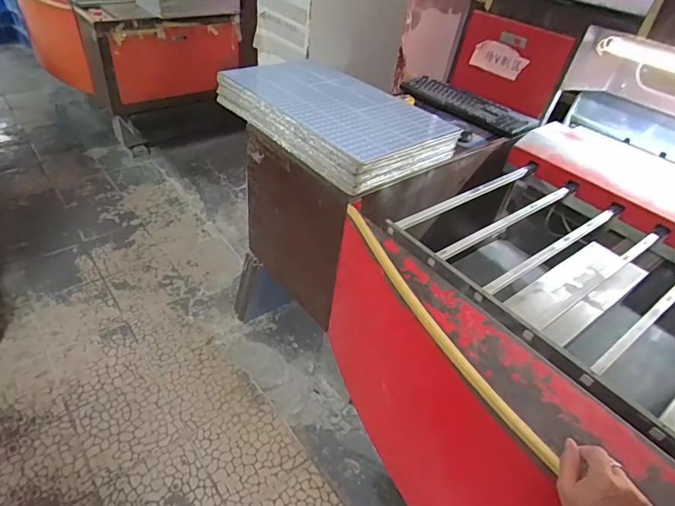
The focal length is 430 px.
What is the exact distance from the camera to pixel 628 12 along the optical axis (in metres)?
1.23

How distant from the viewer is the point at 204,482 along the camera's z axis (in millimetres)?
1340

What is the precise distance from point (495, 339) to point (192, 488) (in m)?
1.13

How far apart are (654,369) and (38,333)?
2.00 meters

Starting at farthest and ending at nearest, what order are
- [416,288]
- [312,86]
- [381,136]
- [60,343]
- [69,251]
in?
[69,251], [60,343], [312,86], [381,136], [416,288]

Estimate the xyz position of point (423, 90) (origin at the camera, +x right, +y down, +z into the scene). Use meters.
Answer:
(0.299, -0.573, 1.527)

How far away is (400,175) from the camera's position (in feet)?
3.44

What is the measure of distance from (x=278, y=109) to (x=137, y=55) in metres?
1.64

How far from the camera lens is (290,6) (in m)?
1.70

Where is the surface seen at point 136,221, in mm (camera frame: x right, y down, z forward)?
(-1130, -176, 2310)

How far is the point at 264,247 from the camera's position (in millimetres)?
1337

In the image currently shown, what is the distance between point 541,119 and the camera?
56.11 inches

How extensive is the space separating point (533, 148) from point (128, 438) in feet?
5.17

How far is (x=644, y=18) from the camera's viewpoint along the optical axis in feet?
3.90

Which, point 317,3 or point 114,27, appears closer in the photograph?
point 317,3

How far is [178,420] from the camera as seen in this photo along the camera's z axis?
147.6 centimetres

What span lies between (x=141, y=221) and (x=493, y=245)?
1816 mm

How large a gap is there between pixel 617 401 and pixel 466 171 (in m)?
0.73

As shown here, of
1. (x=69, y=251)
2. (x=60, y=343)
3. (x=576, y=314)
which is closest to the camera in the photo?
(x=576, y=314)

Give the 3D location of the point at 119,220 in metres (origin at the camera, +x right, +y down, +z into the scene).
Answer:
(-1.217, -0.180, 2.291)

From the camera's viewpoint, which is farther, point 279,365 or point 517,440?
point 279,365

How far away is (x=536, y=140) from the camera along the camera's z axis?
122.1 cm

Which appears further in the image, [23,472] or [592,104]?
[592,104]
